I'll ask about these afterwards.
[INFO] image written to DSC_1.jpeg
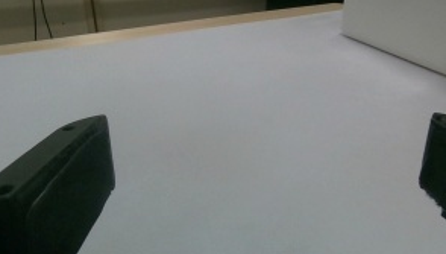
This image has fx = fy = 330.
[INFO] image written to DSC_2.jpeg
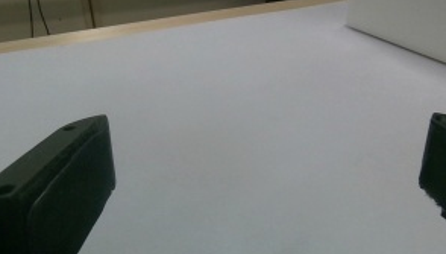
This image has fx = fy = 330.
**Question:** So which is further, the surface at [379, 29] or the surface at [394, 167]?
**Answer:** the surface at [379, 29]

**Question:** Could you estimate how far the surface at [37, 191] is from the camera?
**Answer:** 65 mm

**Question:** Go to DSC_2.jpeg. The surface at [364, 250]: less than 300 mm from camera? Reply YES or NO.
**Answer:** YES

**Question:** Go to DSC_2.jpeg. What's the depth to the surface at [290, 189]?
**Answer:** 213 mm

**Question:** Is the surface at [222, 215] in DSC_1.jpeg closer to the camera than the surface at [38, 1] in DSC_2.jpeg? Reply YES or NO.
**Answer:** YES

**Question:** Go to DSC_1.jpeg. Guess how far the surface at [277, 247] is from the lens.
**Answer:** 187 mm

